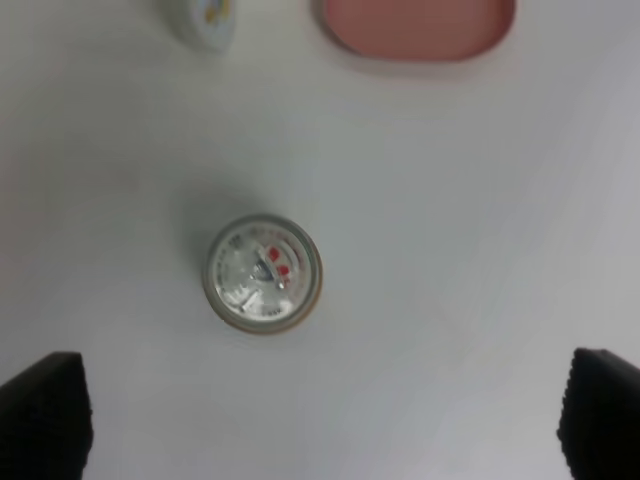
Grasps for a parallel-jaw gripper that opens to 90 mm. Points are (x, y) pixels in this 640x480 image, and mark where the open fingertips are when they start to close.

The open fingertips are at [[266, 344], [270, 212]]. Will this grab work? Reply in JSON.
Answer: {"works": true}

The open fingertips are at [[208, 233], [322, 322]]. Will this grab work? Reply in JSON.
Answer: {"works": true}

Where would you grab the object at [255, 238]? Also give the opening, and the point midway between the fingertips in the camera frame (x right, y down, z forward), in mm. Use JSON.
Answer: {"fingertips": [[194, 311], [332, 245]], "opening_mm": 86, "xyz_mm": [-30, 19, 340]}

